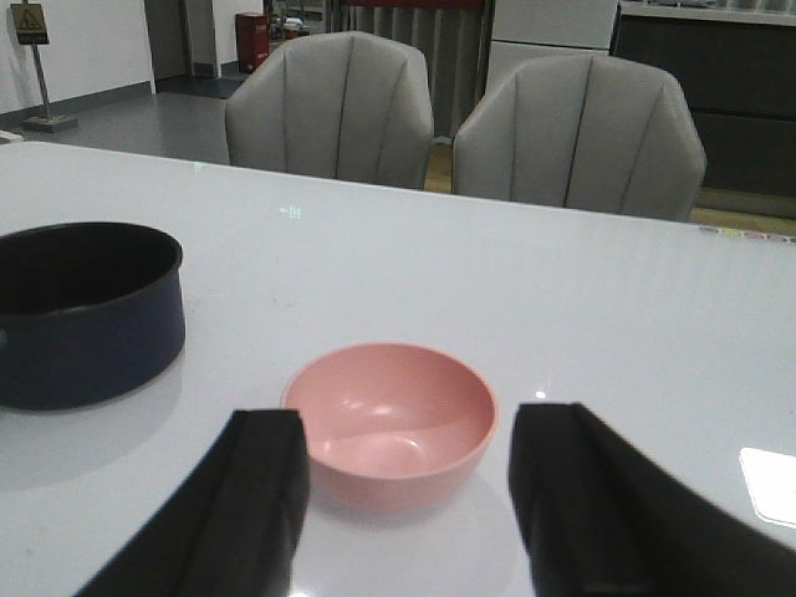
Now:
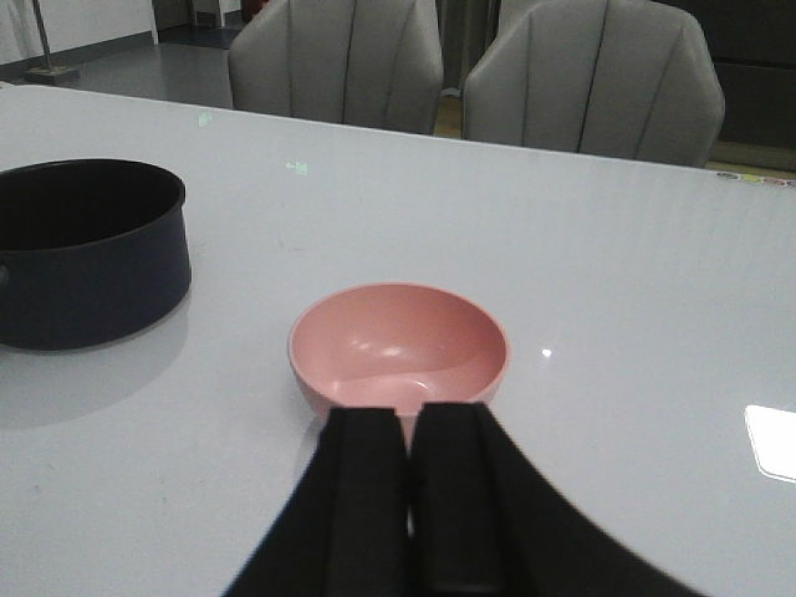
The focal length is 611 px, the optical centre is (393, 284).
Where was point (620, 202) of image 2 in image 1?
[605, 256]
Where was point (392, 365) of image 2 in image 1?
[383, 424]
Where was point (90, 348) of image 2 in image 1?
[84, 409]
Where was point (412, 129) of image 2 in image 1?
[403, 182]
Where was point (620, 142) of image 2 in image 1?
[605, 194]
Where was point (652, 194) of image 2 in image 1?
[636, 249]
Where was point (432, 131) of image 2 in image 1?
[422, 183]
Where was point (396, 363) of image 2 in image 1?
[387, 422]
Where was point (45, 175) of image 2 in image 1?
[45, 237]
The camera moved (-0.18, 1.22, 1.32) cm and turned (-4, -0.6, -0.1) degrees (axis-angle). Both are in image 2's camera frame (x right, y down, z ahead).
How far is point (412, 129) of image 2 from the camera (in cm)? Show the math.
Match in image 1: (403, 182)
Lens distortion: small
Without the rotation = (403, 182) rotated by (4, 0.6, 0.1) degrees = (410, 138)
Disparity in y = 138 - 129 = 9 px, too small to triangulate
Estimated depth ~ 130.3 cm
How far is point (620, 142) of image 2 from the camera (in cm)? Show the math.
Match in image 1: (605, 194)
Lens distortion: small
Without the rotation = (605, 194) rotated by (4, 0.6, 0.1) degrees = (615, 150)
Disparity in y = 150 - 142 = 8 px, too small to triangulate
Estimated depth ~ 122.9 cm
